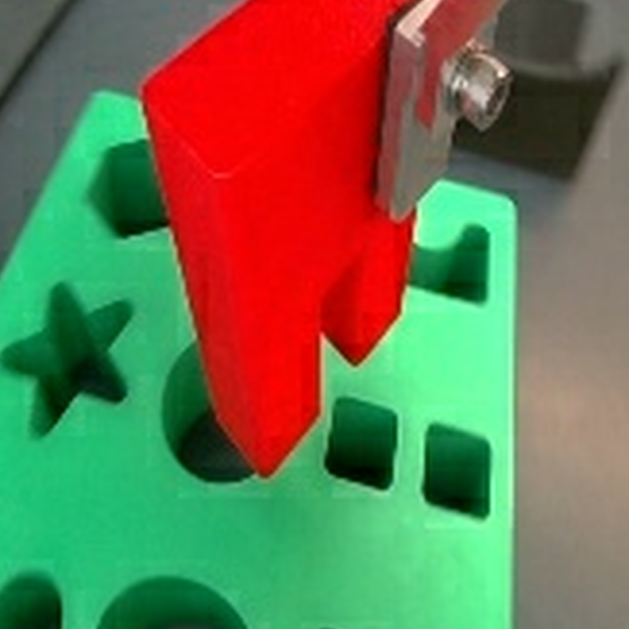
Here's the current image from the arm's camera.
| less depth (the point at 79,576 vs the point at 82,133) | The point at 79,576. |
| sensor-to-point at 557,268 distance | 35.5 centimeters. |
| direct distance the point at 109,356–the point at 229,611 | 9.3 centimeters. |
